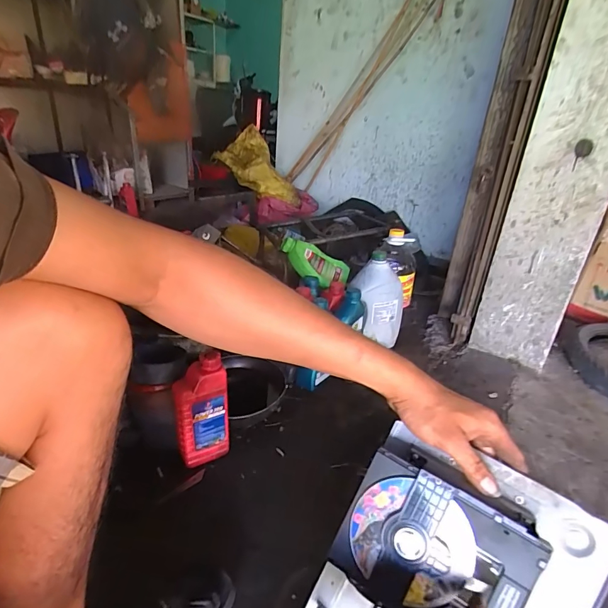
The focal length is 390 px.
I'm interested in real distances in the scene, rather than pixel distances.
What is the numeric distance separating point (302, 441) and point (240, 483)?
16.9cm

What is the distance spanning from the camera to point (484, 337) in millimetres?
1243

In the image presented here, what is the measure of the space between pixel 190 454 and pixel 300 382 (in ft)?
1.168

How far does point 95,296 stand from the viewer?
0.304 meters

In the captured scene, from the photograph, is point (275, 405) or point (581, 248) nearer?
point (275, 405)

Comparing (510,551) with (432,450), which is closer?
(510,551)

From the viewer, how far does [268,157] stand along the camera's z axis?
1.944 meters

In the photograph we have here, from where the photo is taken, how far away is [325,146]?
6.460 feet

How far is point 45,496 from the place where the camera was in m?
0.296

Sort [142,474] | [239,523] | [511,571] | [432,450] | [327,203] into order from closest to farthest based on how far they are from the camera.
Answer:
1. [511,571]
2. [432,450]
3. [239,523]
4. [142,474]
5. [327,203]

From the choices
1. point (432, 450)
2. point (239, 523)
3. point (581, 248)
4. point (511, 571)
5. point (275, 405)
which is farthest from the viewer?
point (581, 248)

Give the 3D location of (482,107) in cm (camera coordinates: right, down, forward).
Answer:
(72.5, -80.0, 160.4)

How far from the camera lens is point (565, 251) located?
1039 millimetres

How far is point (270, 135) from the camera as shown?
232.1 cm

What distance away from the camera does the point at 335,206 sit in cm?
203.7

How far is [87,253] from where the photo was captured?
0.910 ft

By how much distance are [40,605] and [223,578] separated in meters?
0.311

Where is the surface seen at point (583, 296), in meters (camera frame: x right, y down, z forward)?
(1.046, -0.029, 1.475)

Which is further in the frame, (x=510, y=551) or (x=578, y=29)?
(x=578, y=29)

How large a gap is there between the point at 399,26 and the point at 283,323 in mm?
1615

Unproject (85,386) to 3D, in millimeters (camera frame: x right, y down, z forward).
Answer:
(-165, 62, 298)

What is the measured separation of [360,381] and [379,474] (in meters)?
0.101

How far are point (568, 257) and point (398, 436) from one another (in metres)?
0.870
